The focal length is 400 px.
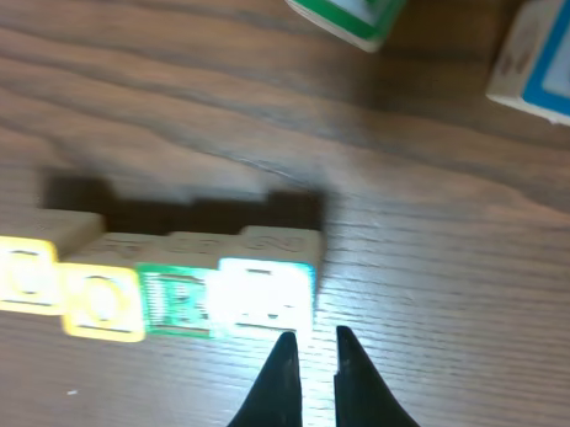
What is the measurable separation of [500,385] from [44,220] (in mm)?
194

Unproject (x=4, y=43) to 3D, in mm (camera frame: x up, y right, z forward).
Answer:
(63, -104, 152)

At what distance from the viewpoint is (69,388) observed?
202 millimetres

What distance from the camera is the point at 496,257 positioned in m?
0.144

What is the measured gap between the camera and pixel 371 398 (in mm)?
61

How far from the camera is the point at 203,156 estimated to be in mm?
152

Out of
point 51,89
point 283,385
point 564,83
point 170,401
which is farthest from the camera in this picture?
point 170,401

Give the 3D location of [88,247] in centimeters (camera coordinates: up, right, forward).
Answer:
(-1.3, -7.3, 15.2)

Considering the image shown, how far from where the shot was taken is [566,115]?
99mm

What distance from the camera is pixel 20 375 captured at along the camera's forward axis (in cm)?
20.5

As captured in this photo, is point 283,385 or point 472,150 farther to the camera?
point 472,150

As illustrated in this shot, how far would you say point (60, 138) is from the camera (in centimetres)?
16.0

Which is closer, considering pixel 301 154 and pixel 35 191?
pixel 301 154

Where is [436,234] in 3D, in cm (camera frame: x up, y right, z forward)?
(-0.8, 5.6, 14.5)

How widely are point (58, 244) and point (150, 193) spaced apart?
37mm

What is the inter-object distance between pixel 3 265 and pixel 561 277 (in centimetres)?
20.3

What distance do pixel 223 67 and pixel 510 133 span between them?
101mm

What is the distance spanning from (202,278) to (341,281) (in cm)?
5.6

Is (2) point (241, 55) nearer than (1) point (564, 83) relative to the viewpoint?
No

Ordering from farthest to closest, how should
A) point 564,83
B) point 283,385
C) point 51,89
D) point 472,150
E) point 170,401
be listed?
1. point 170,401
2. point 51,89
3. point 472,150
4. point 564,83
5. point 283,385

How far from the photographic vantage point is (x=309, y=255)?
0.434 ft

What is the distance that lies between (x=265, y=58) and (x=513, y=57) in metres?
0.077

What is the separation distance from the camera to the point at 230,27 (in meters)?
0.136
